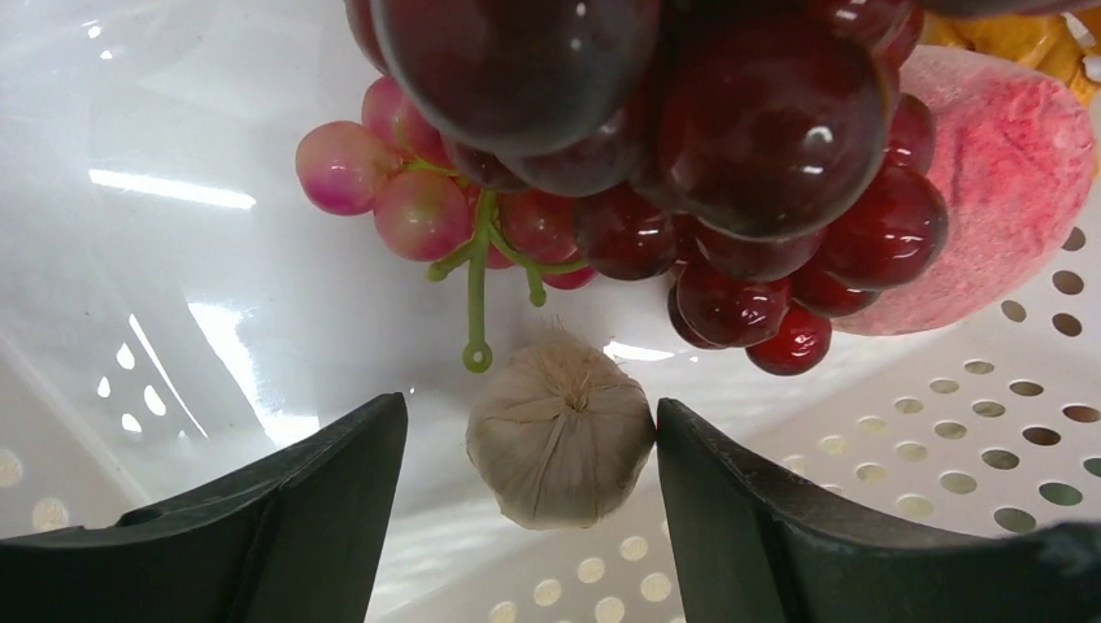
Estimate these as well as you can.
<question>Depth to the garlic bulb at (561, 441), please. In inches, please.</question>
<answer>5.2 in</answer>
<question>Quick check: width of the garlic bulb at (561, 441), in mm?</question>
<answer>44 mm</answer>
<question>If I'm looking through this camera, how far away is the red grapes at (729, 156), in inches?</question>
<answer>2.1 in</answer>
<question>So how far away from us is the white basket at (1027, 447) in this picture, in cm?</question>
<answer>15.9 cm</answer>
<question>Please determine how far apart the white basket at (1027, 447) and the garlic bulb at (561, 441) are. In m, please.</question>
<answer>0.137 m</answer>
